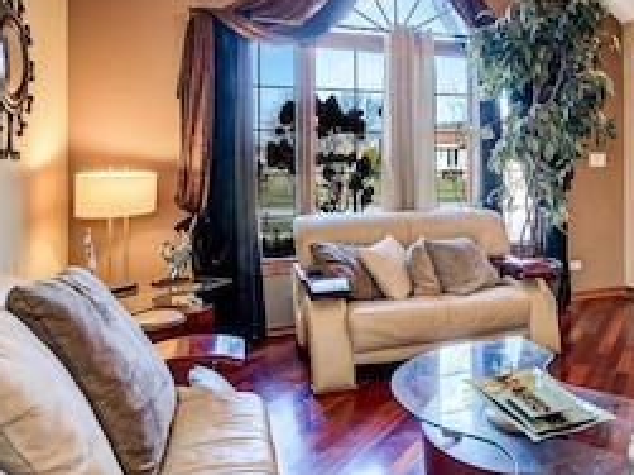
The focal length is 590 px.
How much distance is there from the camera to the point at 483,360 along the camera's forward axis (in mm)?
2526

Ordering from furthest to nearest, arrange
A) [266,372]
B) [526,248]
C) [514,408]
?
[526,248], [266,372], [514,408]

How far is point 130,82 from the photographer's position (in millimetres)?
3949

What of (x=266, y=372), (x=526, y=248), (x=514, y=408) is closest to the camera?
(x=514, y=408)

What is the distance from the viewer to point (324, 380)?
3265mm

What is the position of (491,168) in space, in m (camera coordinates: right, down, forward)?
(1.33, -0.53, 4.20)

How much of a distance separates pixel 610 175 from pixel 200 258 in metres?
3.30

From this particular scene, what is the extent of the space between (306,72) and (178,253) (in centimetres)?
156

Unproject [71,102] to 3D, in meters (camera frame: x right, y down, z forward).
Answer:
(-1.40, -0.86, 3.91)

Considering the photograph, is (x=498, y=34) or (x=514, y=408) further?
(x=498, y=34)

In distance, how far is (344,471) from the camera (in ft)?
8.24

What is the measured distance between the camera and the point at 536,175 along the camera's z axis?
12.9ft

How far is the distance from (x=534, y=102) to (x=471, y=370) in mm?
2247

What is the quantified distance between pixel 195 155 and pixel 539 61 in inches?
92.5

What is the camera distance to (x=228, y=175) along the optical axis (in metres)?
3.99

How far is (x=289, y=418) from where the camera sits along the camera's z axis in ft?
9.99

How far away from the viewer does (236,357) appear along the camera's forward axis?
239 cm

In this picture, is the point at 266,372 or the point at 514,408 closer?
the point at 514,408

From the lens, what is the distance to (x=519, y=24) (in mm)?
3708

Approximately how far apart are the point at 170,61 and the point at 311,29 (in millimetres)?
924

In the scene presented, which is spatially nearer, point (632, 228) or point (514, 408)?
point (514, 408)

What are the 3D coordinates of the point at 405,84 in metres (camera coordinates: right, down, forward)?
(0.69, -1.15, 4.23)

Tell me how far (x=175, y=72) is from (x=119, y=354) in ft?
8.94
